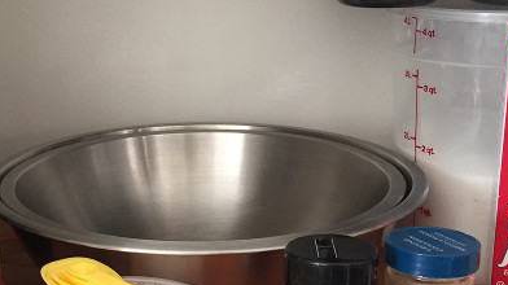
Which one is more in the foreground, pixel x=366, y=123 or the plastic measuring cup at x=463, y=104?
plastic measuring cup at x=463, y=104
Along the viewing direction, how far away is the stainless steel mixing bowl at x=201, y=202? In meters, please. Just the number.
1.107
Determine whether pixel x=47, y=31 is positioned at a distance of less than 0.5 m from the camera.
Nope.
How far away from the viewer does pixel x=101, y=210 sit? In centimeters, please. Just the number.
107.7
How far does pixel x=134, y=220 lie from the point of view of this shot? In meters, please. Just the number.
1.087
